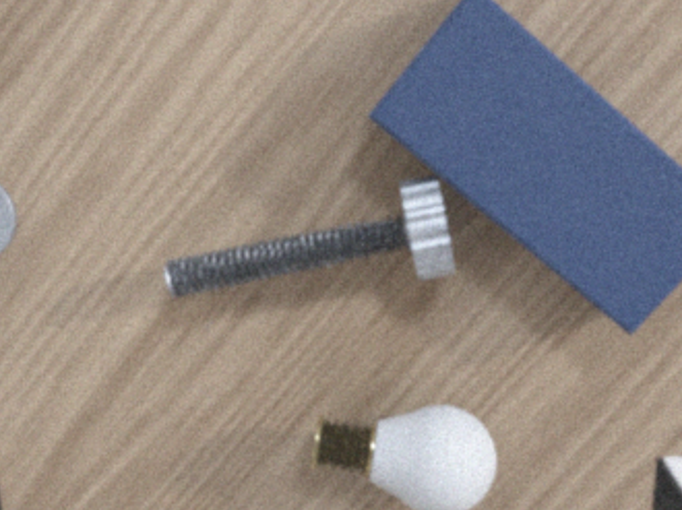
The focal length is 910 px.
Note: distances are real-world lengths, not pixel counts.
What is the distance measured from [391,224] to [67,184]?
6.6 cm

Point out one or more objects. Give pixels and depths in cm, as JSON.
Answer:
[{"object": "bulb", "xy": [416, 457], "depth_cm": 17.2}, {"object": "bolt", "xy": [327, 246], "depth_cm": 17.2}, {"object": "block", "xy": [552, 162], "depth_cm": 16.3}]

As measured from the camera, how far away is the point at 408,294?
0.19m

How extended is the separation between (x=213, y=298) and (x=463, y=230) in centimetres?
5.3

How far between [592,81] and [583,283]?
4.0 centimetres

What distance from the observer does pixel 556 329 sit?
0.19 m

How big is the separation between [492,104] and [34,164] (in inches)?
3.59

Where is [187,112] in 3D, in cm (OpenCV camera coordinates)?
(-3.0, -2.8, 18.1)

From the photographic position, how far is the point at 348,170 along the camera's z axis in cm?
18.1

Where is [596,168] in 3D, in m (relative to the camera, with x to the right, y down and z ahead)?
(0.046, -0.016, 0.162)

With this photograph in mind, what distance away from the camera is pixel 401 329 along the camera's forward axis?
18.7 centimetres

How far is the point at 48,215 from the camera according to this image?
187 mm

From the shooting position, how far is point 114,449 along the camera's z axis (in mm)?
197

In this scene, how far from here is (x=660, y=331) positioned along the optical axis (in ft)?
0.60

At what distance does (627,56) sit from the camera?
174mm
